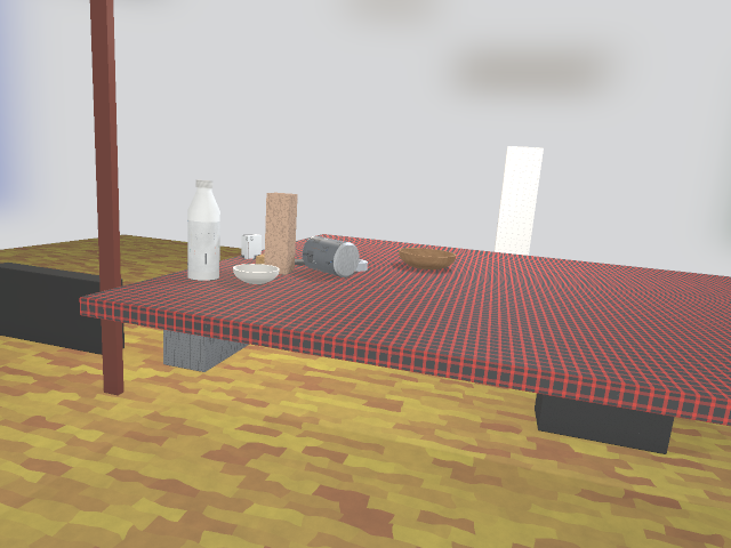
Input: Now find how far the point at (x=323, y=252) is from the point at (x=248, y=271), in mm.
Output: 160 millimeters
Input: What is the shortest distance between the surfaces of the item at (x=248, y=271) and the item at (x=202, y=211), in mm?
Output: 33 millimeters
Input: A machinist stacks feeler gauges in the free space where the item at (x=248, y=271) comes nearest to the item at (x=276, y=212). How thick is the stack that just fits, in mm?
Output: 46 millimeters
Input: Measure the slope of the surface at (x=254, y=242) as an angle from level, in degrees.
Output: 89°
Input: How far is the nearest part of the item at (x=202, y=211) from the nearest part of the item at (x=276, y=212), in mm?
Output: 97 millimeters
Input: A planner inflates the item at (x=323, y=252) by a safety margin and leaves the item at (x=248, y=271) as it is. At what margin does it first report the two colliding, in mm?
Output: 110 millimeters
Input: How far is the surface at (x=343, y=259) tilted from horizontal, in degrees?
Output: 89°
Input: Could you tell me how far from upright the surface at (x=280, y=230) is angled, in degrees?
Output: 0°
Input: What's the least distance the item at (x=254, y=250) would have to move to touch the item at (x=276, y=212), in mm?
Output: 110 millimeters
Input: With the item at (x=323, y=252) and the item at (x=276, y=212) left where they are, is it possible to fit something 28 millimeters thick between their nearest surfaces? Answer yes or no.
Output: no
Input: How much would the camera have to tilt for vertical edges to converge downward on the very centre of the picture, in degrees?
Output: 79°
